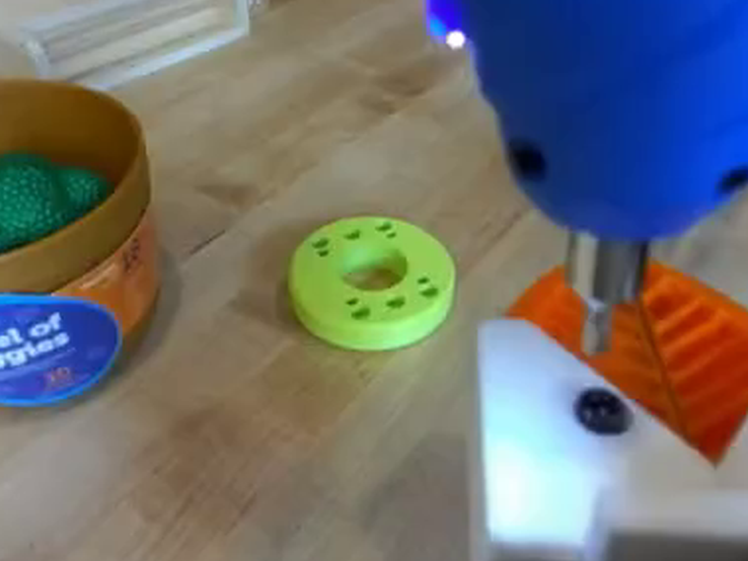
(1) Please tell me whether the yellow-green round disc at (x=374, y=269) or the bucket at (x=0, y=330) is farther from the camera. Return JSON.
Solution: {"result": "yellow-green round disc"}
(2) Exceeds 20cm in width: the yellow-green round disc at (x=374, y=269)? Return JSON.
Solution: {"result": false}
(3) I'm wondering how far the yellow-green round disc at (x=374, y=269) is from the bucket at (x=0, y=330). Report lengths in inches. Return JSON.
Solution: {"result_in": 7.1}
